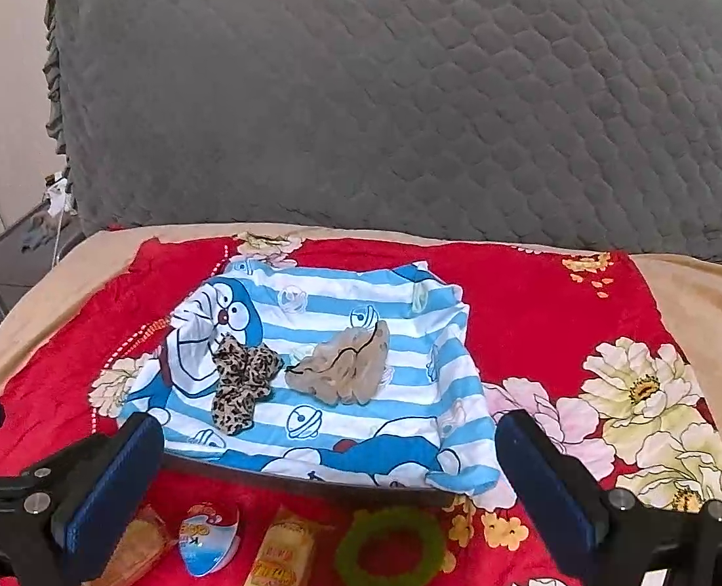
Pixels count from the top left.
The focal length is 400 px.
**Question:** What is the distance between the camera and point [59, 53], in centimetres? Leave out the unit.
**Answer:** 57.1

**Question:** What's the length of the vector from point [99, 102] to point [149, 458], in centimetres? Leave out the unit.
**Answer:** 82.5

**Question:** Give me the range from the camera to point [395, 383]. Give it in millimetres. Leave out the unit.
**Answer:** 398

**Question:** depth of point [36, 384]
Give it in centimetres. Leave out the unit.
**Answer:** 37.5

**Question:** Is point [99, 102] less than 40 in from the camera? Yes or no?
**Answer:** yes

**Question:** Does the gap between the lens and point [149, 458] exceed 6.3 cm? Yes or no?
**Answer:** yes

